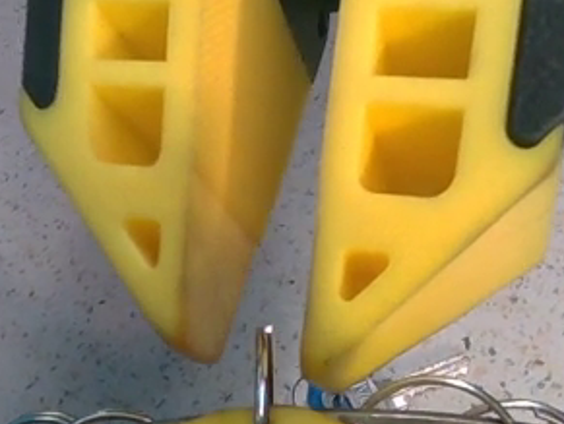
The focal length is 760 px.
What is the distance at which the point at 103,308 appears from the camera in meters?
0.316

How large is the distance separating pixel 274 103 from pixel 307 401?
6.84 inches

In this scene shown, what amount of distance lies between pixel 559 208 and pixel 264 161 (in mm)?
221

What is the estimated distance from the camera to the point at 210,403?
0.278 meters

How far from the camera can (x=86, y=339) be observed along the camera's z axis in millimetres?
307

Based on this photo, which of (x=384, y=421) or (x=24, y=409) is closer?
(x=384, y=421)

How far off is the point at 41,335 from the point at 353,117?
10.24 inches

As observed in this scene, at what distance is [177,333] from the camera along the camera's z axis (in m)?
0.091

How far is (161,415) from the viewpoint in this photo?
278 millimetres

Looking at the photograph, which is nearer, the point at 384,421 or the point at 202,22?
the point at 202,22

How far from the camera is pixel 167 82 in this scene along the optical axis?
0.091 meters

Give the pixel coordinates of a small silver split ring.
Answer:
(262, 382)

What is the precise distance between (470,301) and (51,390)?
0.787 feet

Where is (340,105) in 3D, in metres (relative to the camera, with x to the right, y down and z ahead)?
(0.006, -0.012, 0.084)

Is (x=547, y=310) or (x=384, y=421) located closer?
(x=384, y=421)

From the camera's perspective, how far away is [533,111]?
0.078m

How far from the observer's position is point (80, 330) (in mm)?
310

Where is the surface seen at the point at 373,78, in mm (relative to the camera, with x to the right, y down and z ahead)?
(10, -15, 83)
